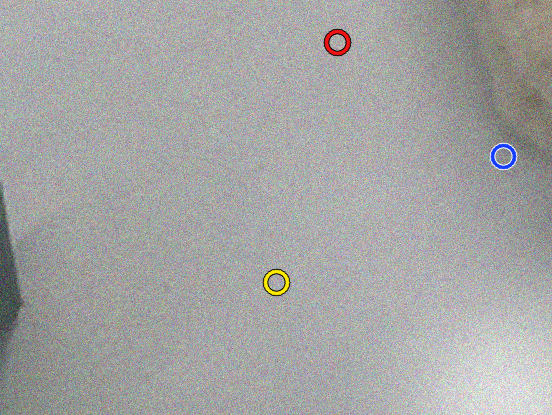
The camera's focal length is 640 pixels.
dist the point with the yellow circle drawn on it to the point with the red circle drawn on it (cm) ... 4.7
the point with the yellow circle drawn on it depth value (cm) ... 9.8
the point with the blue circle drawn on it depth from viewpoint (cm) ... 10.6
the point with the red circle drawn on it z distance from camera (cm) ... 11.5
